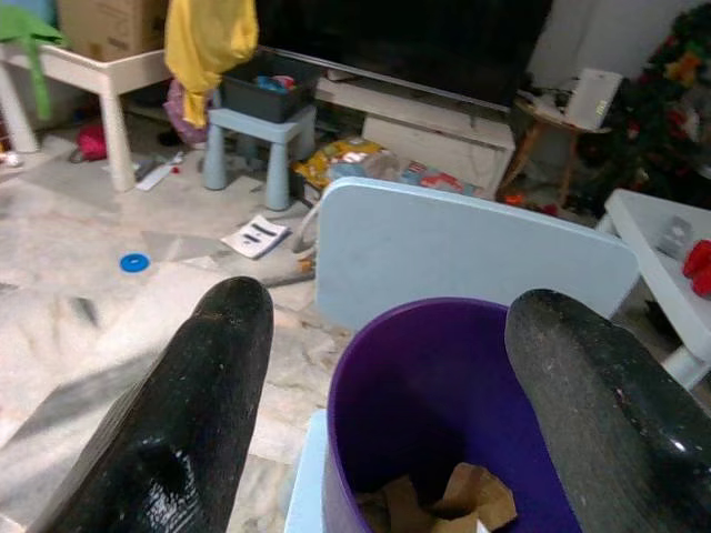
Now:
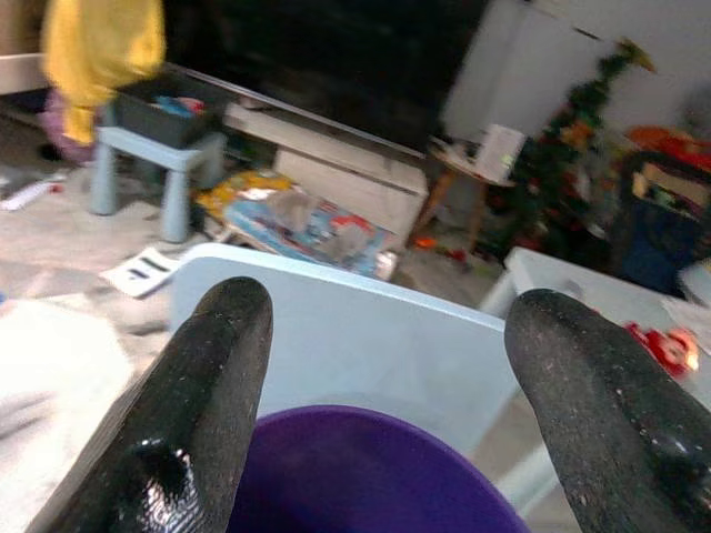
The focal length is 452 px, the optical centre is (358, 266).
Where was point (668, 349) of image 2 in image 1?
out of view
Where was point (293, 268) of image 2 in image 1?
[413, 192]
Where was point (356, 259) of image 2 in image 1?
hidden
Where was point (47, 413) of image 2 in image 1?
hidden
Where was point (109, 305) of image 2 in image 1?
[231, 266]
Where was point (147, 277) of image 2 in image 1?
[258, 240]
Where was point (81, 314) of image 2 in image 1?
[210, 273]
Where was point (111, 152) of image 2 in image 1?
[220, 132]
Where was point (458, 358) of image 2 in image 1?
[563, 269]
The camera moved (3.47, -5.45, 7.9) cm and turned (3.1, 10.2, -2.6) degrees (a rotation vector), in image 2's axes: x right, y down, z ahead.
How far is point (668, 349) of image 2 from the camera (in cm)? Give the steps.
In image 1: out of view, so can't triangulate
Depth: about 77.6 cm
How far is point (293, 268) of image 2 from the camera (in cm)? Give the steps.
In image 1: (413, 192)
Lens distortion: small
Without the rotation = (413, 192) rotated by (-3.1, -10.2, 2.6) degrees = (335, 218)
Disparity in y = 218 - 268 = -50 px
Pixels from centre = 218 - 266 = -48 px
Depth = (focal length * move down - pixels from centre * move ahead) / disparity = (452 * (-5.45) - (-48) * 7.9) / (-50) = (-2463.4 - (-379.2)) / (-50) = -2084.2 / (-50) = 41.7 cm
